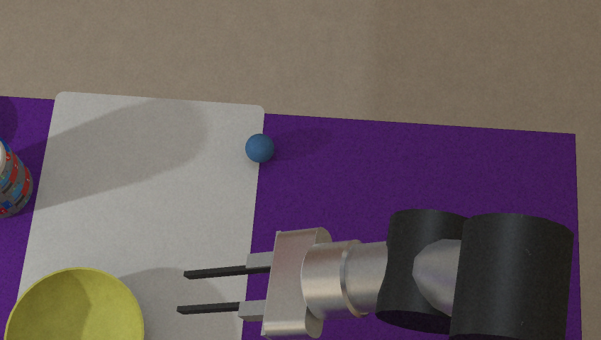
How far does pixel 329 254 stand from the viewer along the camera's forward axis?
0.839m

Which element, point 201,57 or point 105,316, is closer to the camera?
point 105,316

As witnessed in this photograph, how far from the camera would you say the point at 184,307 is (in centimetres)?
94.7

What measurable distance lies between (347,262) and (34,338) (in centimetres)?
51.2

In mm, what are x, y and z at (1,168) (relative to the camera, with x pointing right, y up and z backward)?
(-372, 1, -1115)

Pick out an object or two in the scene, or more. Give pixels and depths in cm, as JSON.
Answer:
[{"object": "ball", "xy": [259, 148], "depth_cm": 120.4}]

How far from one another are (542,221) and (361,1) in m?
1.732

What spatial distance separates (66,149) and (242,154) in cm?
24.4

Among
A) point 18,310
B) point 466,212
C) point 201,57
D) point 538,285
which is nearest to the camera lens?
point 538,285

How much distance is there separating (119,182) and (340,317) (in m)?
0.493

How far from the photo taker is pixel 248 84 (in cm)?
225.3

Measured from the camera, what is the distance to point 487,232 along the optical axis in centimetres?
67.5

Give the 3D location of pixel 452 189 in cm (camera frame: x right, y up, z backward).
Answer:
(20.8, -2.7, -122.4)

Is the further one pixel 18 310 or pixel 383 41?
pixel 383 41

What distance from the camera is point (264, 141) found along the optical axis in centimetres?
120.7

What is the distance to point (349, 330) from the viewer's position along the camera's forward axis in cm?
115.9

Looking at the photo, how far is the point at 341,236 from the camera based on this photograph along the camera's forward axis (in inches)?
47.32

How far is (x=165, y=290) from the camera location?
1.178m
